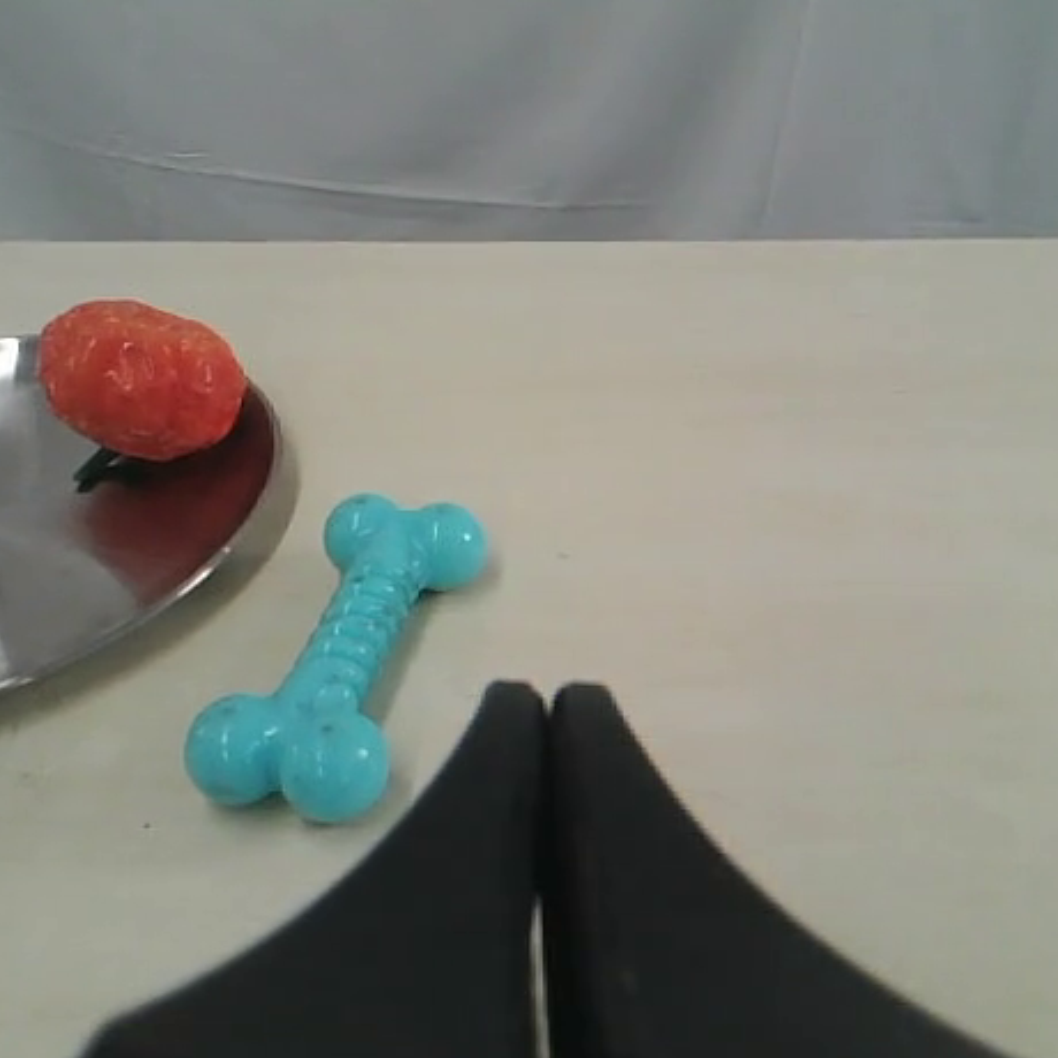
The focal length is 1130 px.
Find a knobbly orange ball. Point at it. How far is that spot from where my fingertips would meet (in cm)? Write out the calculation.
Where the fingertips would meet: at (536, 798), depth: about 12.0 cm
Knobbly orange ball: at (143, 378), depth: about 45.3 cm
Ahead = object depth - fingertip depth = 45.3 - 12.0 = 33.3 cm
Right of the fingertips: about -15.2 cm
Down from the fingertips: about -7.4 cm
Straight-line distance = sqrt(ahead^2 + right^2 + down^2) = sqrt(33.3^2 + (-15.2)^2 + (-7.4)^2) = 37.3 cm
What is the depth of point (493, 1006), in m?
0.061
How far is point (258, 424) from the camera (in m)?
0.498
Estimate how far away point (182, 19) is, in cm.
104.6
